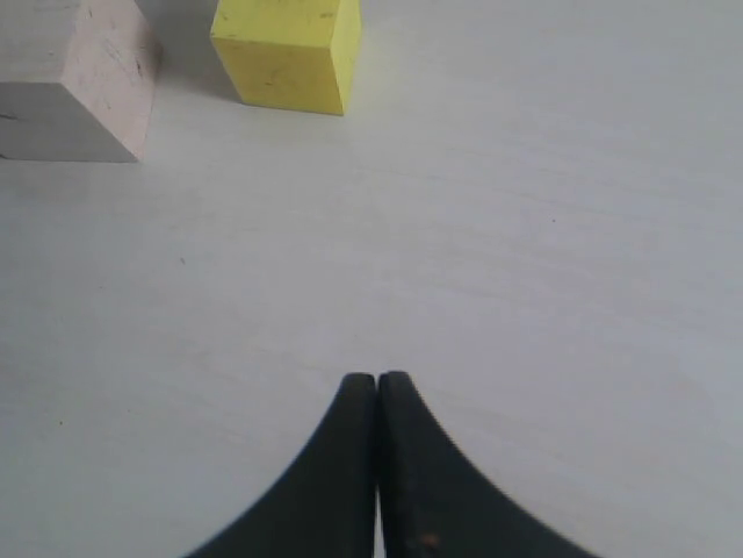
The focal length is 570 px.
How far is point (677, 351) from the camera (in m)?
0.277
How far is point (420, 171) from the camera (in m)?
0.315
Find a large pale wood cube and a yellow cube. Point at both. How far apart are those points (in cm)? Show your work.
Large pale wood cube: pixel (78, 58), depth: about 26.5 cm
Yellow cube: pixel (287, 51), depth: about 27.9 cm
Difference across the image: about 9.4 cm
Depth difference = 27.9 - 26.5 = 1.4 cm
Total distance = sqrt(difference across the image^2 + depth difference^2) = sqrt(9.4^2 + 1.4^2) = 9.5 cm
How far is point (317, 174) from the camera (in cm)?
31.9
